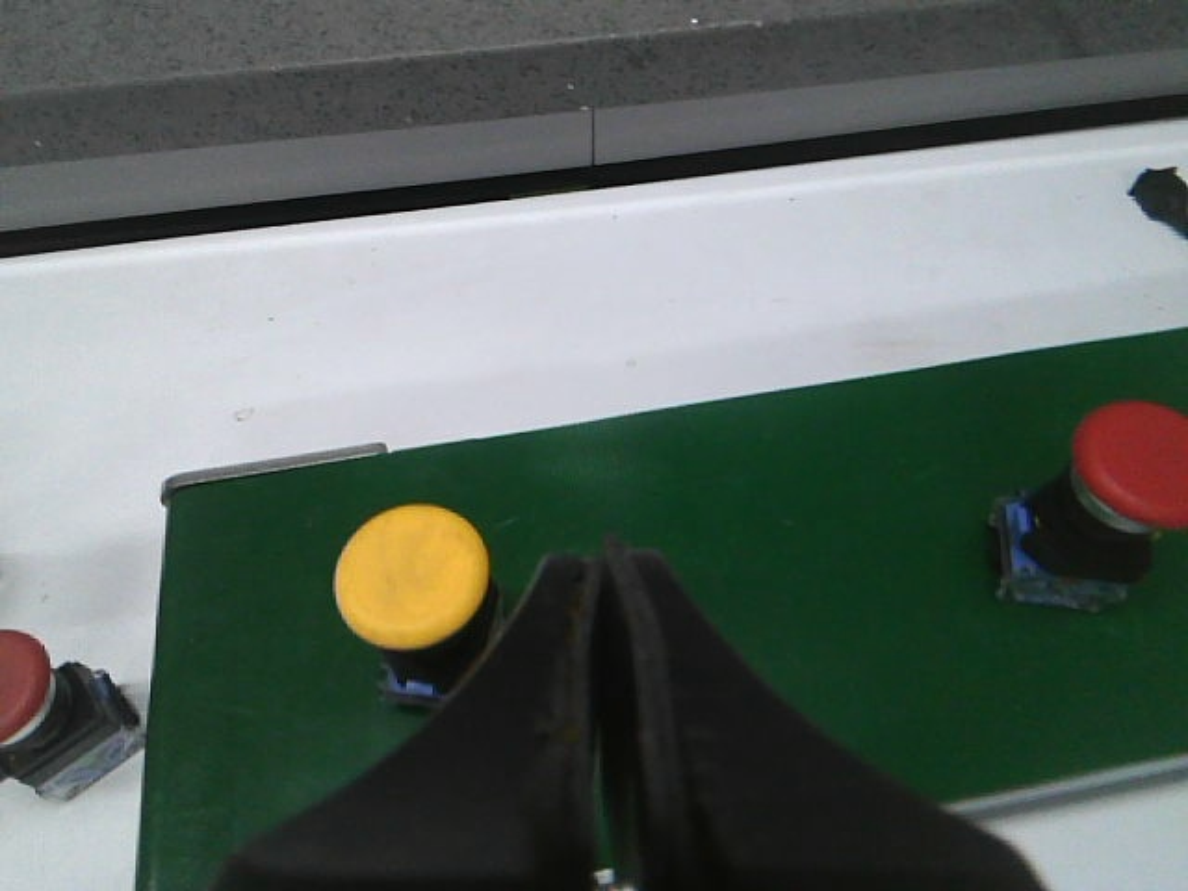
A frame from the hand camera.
Input: If a detector's box slid from the red button located at [1133, 444] onto the yellow button located at [414, 567] by mistake, did it slide right or left?
A: left B: right
Output: A
Input: If the picture were rotated 270 degrees clockwise, would the yellow button located at [414, 567] appear above or below the red button located at [1133, 444]?
A: above B: below
Output: B
